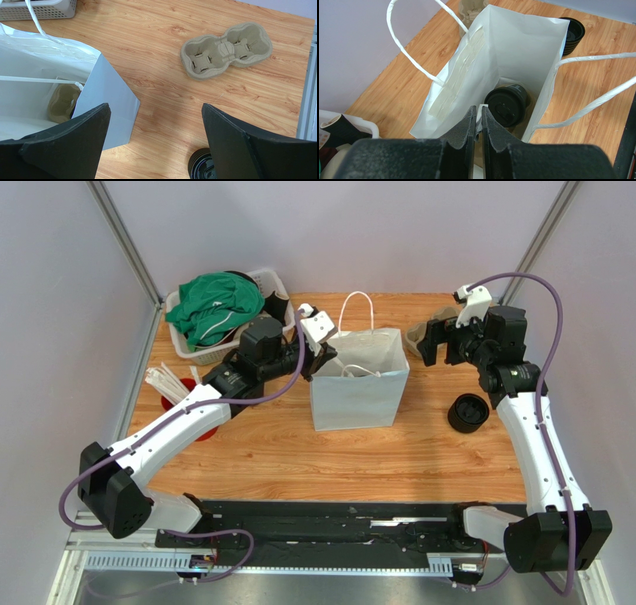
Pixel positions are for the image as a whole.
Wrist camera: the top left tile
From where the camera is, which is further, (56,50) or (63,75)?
(63,75)

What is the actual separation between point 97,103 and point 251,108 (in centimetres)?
38.1

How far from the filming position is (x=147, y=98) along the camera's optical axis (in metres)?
0.426

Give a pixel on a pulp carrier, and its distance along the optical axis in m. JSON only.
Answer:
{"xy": [63, 102], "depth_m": 0.413}

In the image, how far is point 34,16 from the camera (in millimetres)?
153

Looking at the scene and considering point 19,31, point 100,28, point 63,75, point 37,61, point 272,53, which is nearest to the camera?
point 19,31

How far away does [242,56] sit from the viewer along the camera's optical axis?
412mm

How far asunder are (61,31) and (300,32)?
0.706 metres

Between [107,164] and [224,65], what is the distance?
36.8 centimetres

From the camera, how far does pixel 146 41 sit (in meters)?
0.469

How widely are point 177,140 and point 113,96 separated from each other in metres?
0.235

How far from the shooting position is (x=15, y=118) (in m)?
0.301

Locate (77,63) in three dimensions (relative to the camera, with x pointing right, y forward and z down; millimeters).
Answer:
(-124, 250, -40)

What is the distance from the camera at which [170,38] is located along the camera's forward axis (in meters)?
0.466

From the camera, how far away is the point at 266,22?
461 mm

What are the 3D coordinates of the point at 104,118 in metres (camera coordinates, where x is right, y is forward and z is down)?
(-0.044, 0.135, 0.025)

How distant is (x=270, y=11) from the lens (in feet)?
1.538
